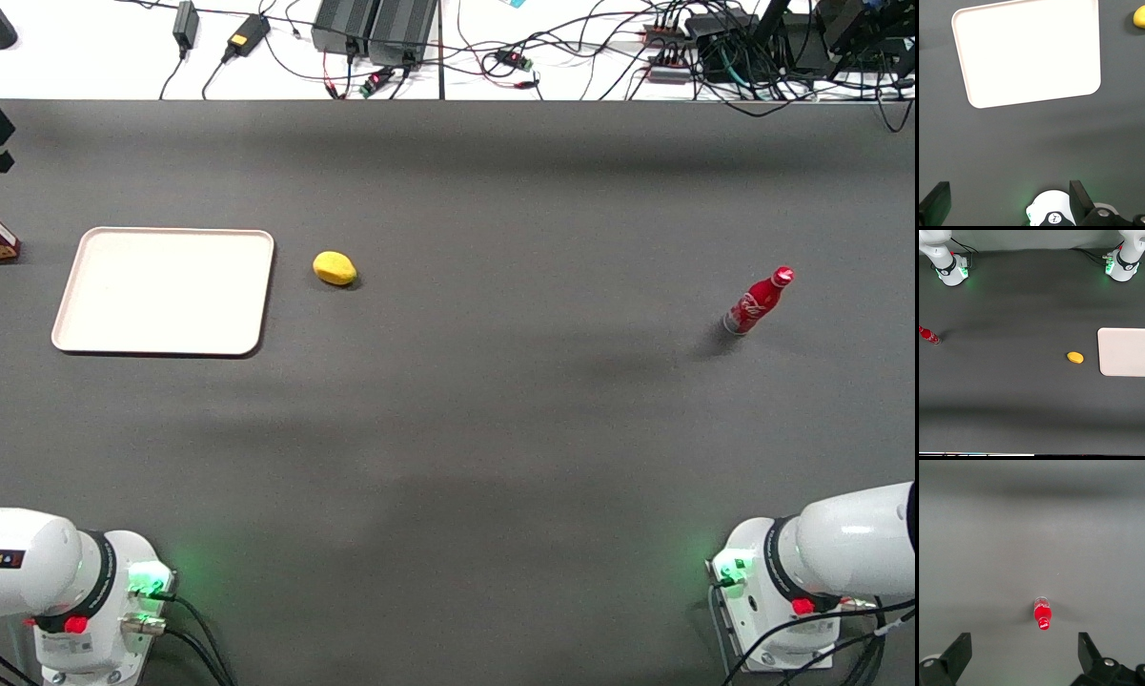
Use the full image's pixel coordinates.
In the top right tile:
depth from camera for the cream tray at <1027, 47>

about 556mm

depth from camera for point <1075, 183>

about 137mm

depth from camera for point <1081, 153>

about 637mm

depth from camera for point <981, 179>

about 652mm

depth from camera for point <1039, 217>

about 636mm

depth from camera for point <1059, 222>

about 589mm

